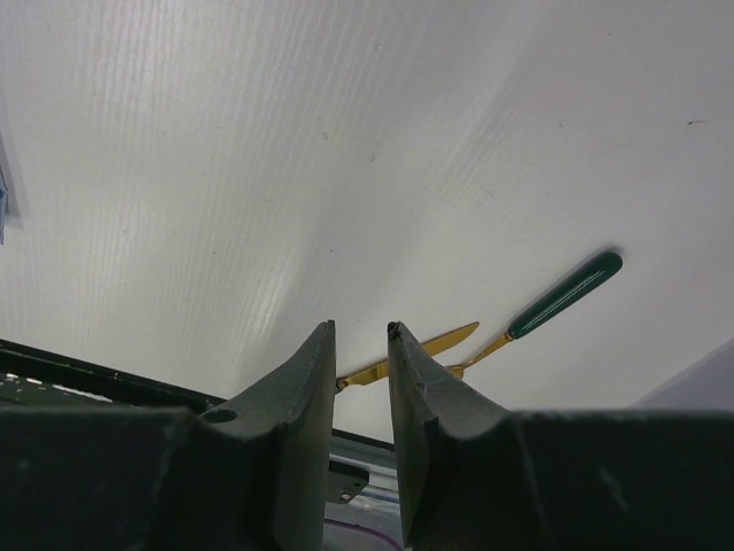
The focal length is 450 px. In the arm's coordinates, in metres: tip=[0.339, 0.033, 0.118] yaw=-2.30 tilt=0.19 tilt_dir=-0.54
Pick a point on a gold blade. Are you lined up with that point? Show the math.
Gold blade: pixel (375, 372)
Where the gripper would land: (369, 175)
Gap right in the picture: about 0.006 m
Gap up in the picture: about -0.162 m
Picture right, in the arm's axes = (cos(yaw), sin(yaw)) = (cos(-2.30), sin(-2.30)) = (-0.666, -0.746)
Picture up, in the arm's axes = (-sin(yaw), cos(yaw)) = (0.746, -0.666)
Move = gap right * picture right + gap up * picture up = 0.006 * (-0.666, -0.746) + (-0.162) * (0.746, -0.666) = (-0.125, 0.103) m
Goal = tip + move = (0.339, 0.033) + (-0.125, 0.103) = (0.214, 0.136) m
Distance to move = sqrt((-0.125)^2 + 0.103^2) = 0.162 m
Lined up (within 0.02 m)? 0.162 >= 0.02, so no
